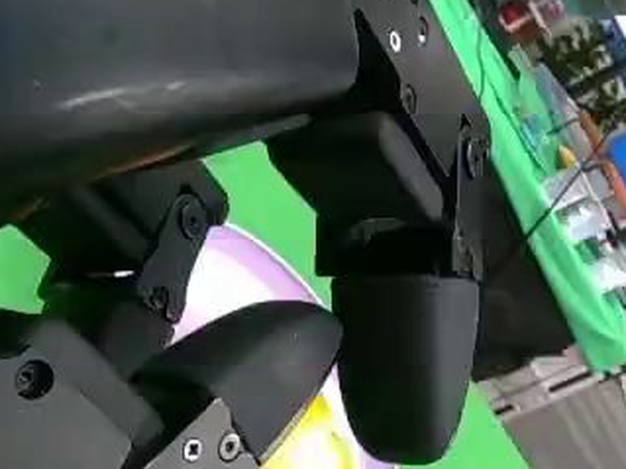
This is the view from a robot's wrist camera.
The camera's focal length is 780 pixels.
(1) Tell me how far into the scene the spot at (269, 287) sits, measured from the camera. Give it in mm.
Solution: Approximately 416 millimeters.
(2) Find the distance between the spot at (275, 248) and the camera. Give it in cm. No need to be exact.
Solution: Approximately 48 centimeters.
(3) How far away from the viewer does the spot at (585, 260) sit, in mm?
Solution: Approximately 1081 millimeters.
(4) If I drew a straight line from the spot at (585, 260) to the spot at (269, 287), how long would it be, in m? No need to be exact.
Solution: Approximately 0.78 meters.
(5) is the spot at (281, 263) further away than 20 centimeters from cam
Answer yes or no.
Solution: Yes.
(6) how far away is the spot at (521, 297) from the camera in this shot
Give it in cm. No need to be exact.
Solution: Approximately 106 centimeters.
